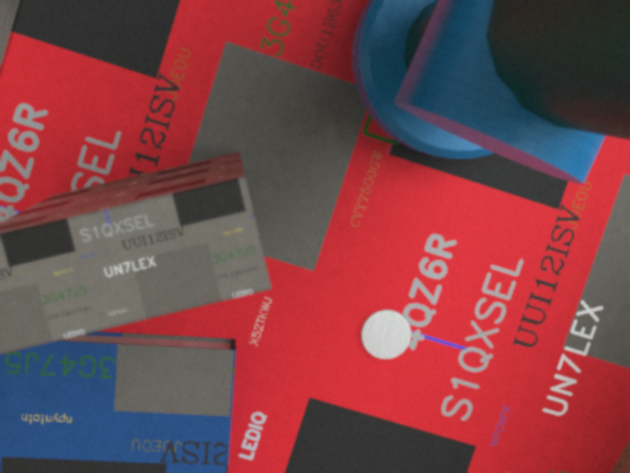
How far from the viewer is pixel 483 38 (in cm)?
33.4

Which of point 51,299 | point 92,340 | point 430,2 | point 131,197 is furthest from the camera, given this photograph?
point 92,340

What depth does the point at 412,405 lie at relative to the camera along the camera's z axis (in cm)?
52.7

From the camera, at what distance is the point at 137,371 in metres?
0.488

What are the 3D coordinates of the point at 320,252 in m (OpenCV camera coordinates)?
(0.003, 0.008, 0.513)

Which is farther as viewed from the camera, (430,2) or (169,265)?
(430,2)

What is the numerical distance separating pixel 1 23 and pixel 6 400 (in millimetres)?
684

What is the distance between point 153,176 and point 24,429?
5.45 inches

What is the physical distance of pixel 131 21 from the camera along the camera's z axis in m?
0.491

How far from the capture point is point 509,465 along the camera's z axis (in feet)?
1.757

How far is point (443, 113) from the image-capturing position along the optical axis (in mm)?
338

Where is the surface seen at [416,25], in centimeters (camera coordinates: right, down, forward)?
(4.4, -9.2, 44.9)

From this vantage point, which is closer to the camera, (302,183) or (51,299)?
(51,299)

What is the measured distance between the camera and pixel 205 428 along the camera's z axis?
495 millimetres

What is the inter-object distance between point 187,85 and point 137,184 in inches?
3.58

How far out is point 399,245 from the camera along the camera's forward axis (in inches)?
20.30

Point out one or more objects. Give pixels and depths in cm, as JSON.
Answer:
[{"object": "box", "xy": [129, 252], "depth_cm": 33.4}, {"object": "coin", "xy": [386, 334], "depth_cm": 51.9}]

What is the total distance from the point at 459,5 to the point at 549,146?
5.6 cm
